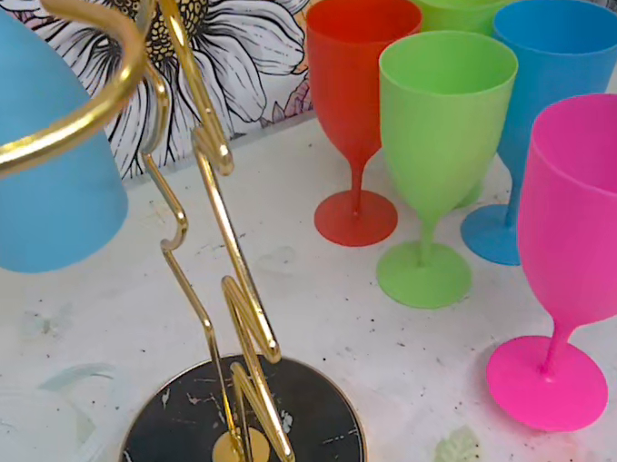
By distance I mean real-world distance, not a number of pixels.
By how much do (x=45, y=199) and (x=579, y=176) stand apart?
27.4 centimetres

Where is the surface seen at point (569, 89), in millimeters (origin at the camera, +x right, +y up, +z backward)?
(165, 81, -415)

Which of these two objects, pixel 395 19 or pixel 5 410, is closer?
pixel 5 410

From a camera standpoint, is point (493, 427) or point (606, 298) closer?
point (606, 298)

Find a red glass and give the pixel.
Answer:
(359,82)

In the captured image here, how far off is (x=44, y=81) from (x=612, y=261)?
0.889 ft

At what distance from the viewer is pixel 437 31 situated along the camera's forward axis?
0.478 m

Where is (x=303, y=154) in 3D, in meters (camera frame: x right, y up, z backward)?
(-0.006, 0.068, -0.643)

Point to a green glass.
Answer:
(443,120)

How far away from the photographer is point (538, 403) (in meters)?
0.386

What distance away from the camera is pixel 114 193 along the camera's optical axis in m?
0.327

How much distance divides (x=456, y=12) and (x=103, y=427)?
1.211 feet

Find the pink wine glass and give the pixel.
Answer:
(609, 224)

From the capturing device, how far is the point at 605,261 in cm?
29.3

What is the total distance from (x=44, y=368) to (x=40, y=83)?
9.51 inches

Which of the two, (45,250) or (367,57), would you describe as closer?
(45,250)

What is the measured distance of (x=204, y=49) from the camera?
2.092ft

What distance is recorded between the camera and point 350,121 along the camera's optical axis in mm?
469

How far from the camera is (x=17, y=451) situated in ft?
1.290

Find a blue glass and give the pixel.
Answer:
(557,54)

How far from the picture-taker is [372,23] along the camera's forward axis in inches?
19.55
